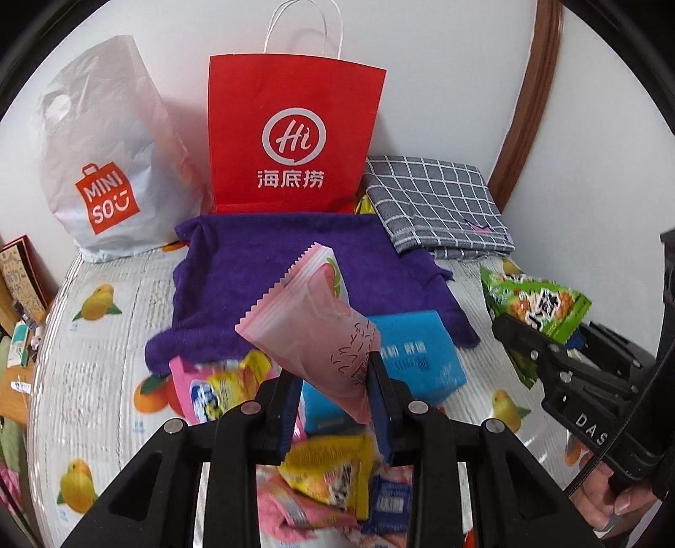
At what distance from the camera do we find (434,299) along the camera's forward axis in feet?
1.076

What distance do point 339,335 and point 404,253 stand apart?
0.313 metres

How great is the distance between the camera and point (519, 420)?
0.772 feet

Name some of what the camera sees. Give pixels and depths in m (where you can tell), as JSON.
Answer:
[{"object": "spread purple towel", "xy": [262, 253], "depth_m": 0.352}, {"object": "white plastic shopping bag", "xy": [109, 169]}, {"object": "bench", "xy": [105, 358]}, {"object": "blue rectangular packet", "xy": [426, 358], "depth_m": 0.216}, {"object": "folded grey checked cloth", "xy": [439, 207], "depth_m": 0.440}, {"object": "red paper carrier bag", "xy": [291, 139], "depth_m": 0.294}]

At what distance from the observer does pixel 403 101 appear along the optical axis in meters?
0.394

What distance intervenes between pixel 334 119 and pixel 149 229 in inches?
11.63

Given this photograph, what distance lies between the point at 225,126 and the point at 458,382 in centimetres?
38.6

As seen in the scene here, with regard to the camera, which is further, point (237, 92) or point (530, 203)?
point (530, 203)

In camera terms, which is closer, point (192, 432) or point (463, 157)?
point (192, 432)

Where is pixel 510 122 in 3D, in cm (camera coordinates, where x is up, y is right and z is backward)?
(45.4, 47.4, -45.6)

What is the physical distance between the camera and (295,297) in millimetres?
91

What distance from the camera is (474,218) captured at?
1.545 feet

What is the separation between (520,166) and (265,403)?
782mm

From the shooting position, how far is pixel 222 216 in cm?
34.6

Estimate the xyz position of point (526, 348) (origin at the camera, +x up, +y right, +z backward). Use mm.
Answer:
(-33, 112, -117)

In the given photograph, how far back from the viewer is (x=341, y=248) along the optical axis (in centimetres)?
38.8

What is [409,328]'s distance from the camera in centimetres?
23.7

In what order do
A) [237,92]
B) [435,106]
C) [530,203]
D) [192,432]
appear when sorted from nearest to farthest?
1. [192,432]
2. [237,92]
3. [435,106]
4. [530,203]
